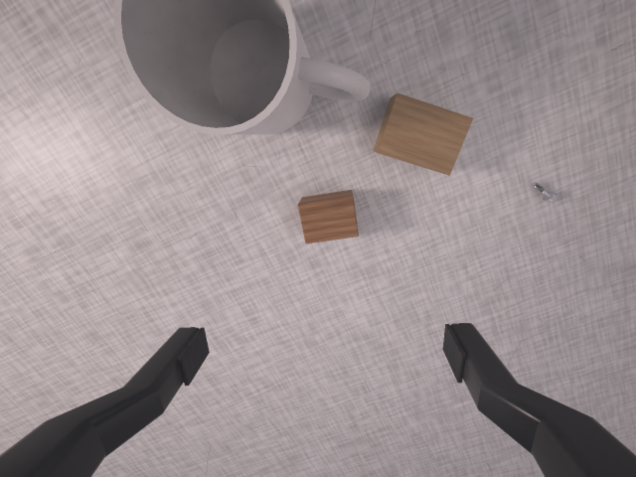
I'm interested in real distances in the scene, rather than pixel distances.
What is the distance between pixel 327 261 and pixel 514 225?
16.1cm

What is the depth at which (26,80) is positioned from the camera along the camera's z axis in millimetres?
233

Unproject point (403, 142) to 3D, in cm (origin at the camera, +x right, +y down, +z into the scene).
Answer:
(5.8, -6.4, 19.8)

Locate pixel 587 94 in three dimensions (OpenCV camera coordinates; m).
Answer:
(0.198, -0.105, 0.206)

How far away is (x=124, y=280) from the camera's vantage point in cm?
28.3

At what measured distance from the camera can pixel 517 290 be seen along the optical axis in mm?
260

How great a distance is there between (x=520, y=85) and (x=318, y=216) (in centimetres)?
17.4

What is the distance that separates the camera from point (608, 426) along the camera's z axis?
30.5 centimetres

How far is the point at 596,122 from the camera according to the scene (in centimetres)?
21.1

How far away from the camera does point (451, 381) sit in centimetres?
29.7

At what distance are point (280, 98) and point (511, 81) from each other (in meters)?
0.179

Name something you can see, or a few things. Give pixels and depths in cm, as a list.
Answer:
- bolt [547,195]: 22.5 cm
- block [328,217]: 21.9 cm

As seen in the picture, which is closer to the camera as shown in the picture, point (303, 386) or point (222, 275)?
point (222, 275)

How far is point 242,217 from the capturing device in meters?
0.255

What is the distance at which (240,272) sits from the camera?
0.893 ft

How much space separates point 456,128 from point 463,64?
54 millimetres
